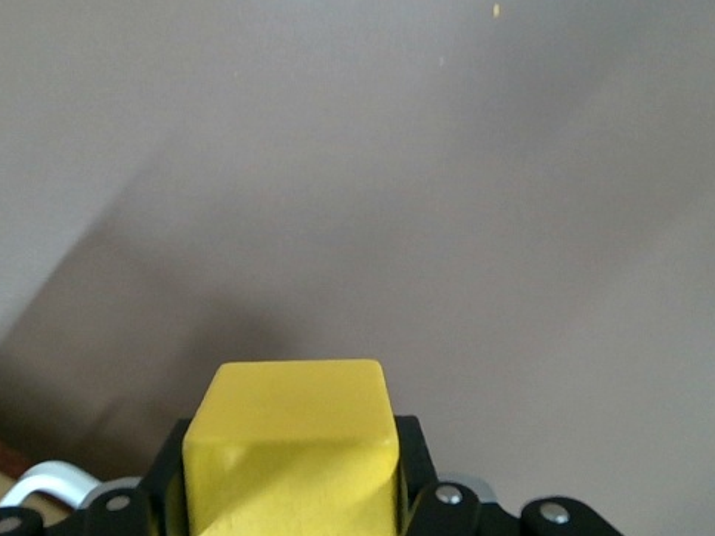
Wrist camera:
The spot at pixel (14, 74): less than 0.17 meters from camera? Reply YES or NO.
NO
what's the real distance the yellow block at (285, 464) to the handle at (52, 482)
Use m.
0.195 meters
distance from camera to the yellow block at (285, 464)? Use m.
0.133 meters
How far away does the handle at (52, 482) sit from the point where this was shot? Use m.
0.268 meters
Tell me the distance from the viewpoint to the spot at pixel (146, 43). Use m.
0.343 meters
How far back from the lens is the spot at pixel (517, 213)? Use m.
0.394 meters
